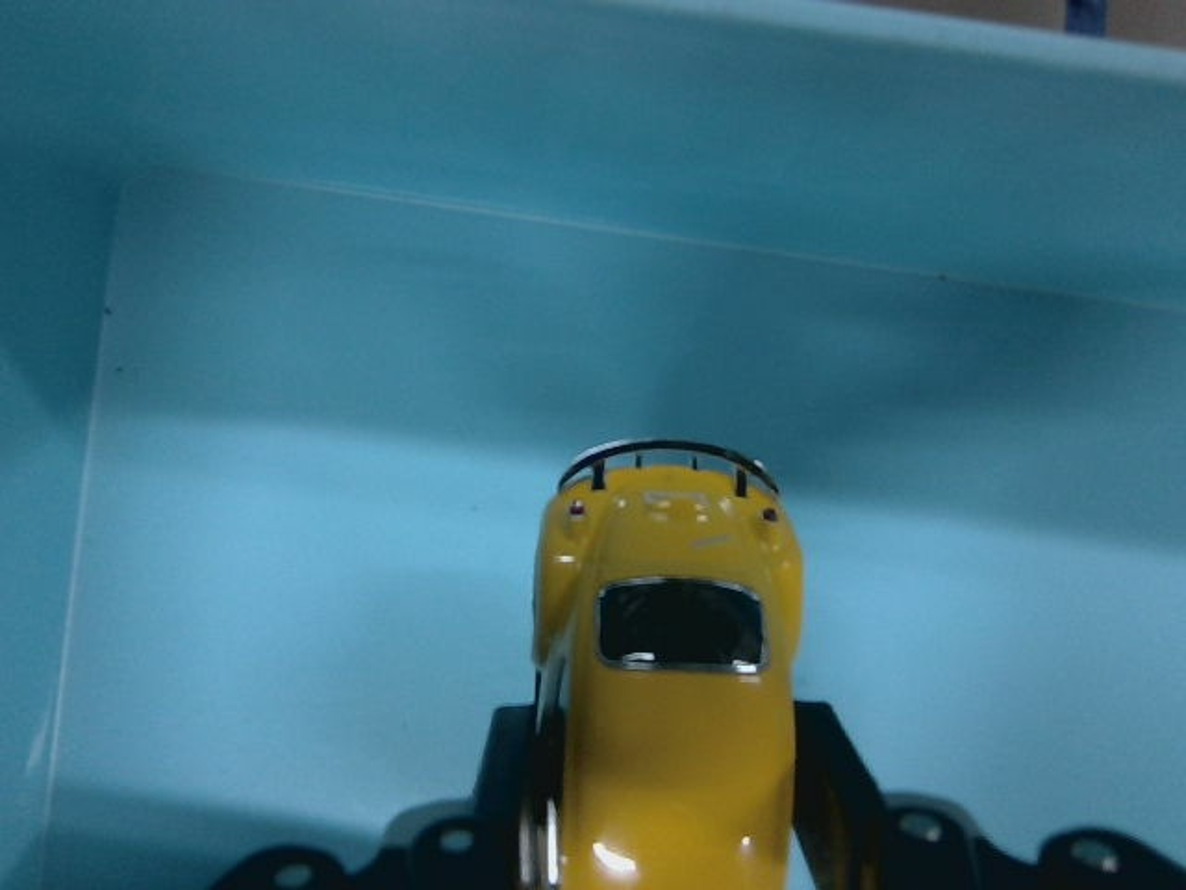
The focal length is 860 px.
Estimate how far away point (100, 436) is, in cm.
21.4
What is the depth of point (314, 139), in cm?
17.6
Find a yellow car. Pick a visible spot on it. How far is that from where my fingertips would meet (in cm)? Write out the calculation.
Where the fingertips would meet: at (661, 761), depth ≈ 16.0 cm
Yellow car: at (669, 570), depth ≈ 13.9 cm
Forward = object depth - fingertip depth = 13.9 - 16.0 = -2.1 cm
Right of the fingertips ≈ 0.0 cm
Down from the fingertips ≈ -3.9 cm
Straight-line distance = √(forward² + right² + down²) = √((-2.1)² + 0.0² + (-3.9)²) = 4.4 cm
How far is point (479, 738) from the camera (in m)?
0.21
